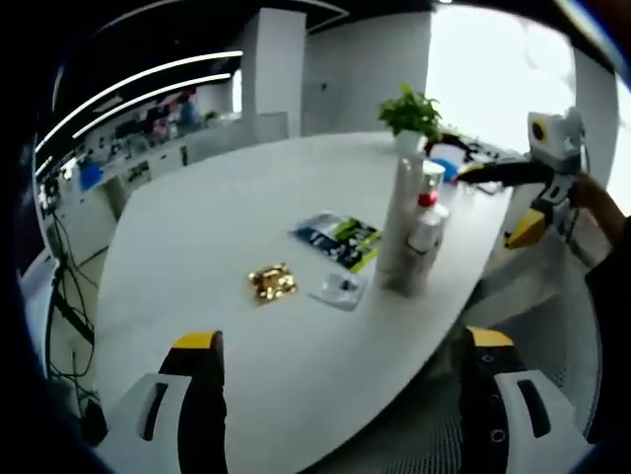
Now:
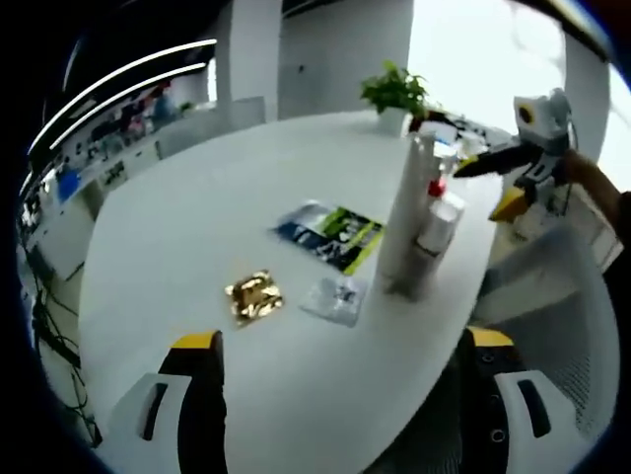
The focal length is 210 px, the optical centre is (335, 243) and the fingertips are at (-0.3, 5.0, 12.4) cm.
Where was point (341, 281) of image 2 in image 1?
[347, 276]
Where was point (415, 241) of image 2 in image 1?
[406, 242]
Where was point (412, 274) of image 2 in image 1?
[404, 270]
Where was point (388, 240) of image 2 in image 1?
[384, 241]
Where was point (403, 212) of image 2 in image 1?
[395, 218]
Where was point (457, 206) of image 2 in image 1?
[443, 214]
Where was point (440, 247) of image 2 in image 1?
[427, 247]
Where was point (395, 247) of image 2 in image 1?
[390, 247]
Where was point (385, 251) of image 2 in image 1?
[382, 251]
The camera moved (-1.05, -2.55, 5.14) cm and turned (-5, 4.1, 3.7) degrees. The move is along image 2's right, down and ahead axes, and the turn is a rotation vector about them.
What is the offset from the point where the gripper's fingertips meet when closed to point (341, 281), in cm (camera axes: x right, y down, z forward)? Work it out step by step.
Same point in image 1: (347, 276)
Lens distortion: small
Without the rotation = (347, 276) rotated by (5, -4.1, -3.7) degrees = (333, 257)
Parallax in y = 257 - 281 = -24 px
Pixels from centre = 257 - 243 = 14 px
Depth = (focal length × move down - pixels from centre × move ahead) / parallax = (210 × (-2.55) - 14 × 5.14) / (-24) = (-535.5 - 71.96) / (-24) = -607.46 / (-24) = 25.3 cm
Right of the camera = (x - centre x) × depth / focal length = (341 - 335) × 25.3 / 210 = 0.7 cm
Down from the camera = (y - centre y) × depth / focal length = (281 - 243) × 25.3 / 210 = 4.6 cm
Offset = (right, down, depth) - fingertips = (0.7, 4.6, 25.3) - (-0.3, 5.0, 12.4) = (1.0, -0.4, 12.9) cm
Between the fingers? no
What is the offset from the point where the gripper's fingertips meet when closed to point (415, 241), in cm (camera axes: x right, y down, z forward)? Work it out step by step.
Same point in image 1: (406, 242)
Lens distortion: small
Without the rotation = (406, 242) rotated by (5, -4.1, -3.7) degrees = (389, 220)
Parallax in x = 389 - 415 = -26 px
Pixels from centre = 389 - 335 = 54 px
Depth = (focal length × move right - pixels from centre × move ahead) / parallax = (210 × (-1.05) - 54 × 5.14) / (-26) = (-220.5 - 277.56) / (-26) = -498.06 / (-26) = 19.2 cm
Right of the camera ≈ 7.7 cm
Down from the camera ≈ -0.2 cm
Offset = (right, down, depth) - fingertips = (7.7, -0.2, 19.2) - (-0.3, 5.0, 12.4) = (8.0, -5.2, 6.8) cm
Between the fingers? no
